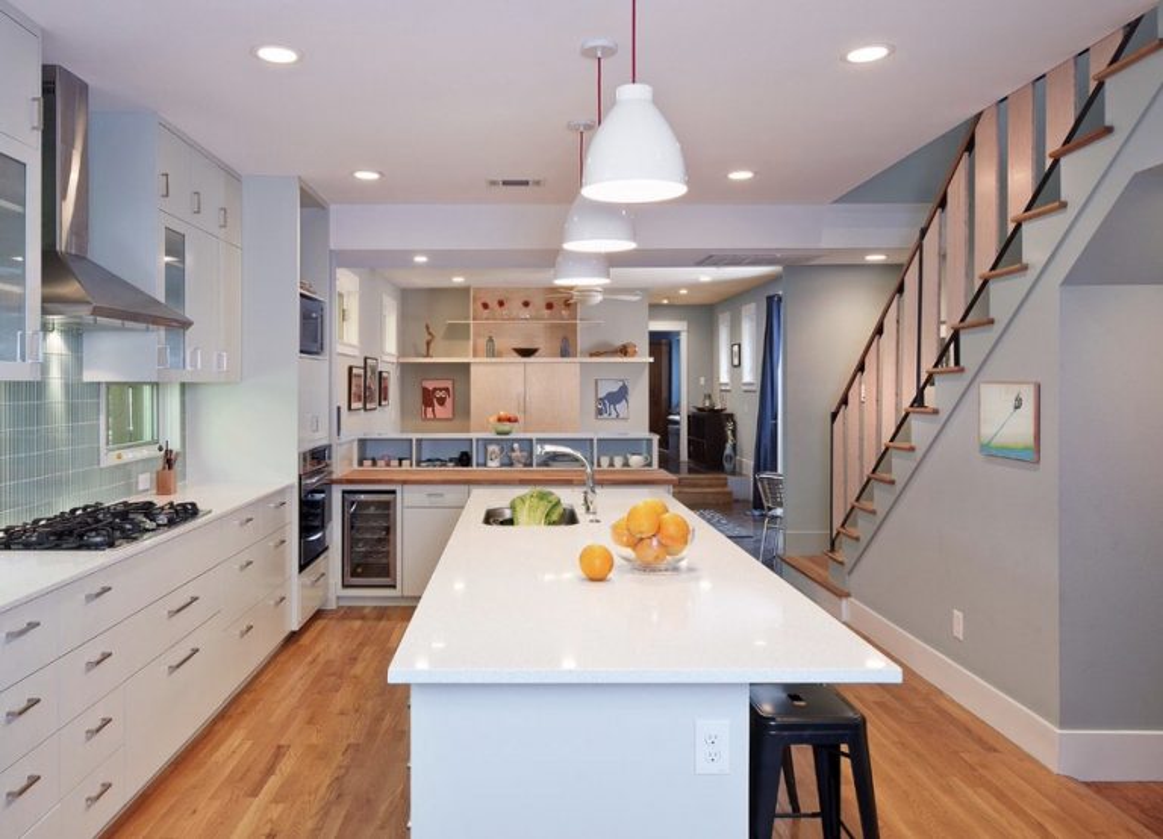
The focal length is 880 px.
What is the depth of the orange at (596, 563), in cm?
241.1
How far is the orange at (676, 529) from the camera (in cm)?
251.4
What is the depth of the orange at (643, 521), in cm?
252.1
